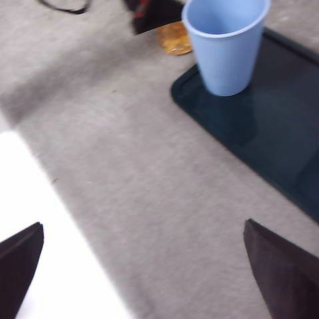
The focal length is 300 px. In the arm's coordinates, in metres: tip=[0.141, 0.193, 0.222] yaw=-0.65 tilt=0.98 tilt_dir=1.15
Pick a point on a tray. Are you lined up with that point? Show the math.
Tray: pixel (258, 132)
Where the gripper would land, going straight down: (211, 300)
Offset right in the picture: about 0.075 m
Offset up in the picture: about 0.174 m
Picture right, in the arm's axes = (cos(yaw), sin(yaw)) = (cos(-0.65), sin(-0.65)) = (0.796, -0.605)
Picture up, in the arm's axes = (-sin(yaw), cos(yaw)) = (0.605, 0.796)
Move = offset right * picture right + offset up * picture up = 0.075 * (0.796, -0.605) + 0.174 * (0.605, 0.796) = (0.165, 0.093) m
New position = tip + move = (0.141, 0.193) + (0.165, 0.093) = (0.306, 0.286) m
Length of the move = sqrt(0.165^2 + 0.093^2) = 0.189 m
Lined up (within 0.02 m)? 0.189 >= 0.02, so no
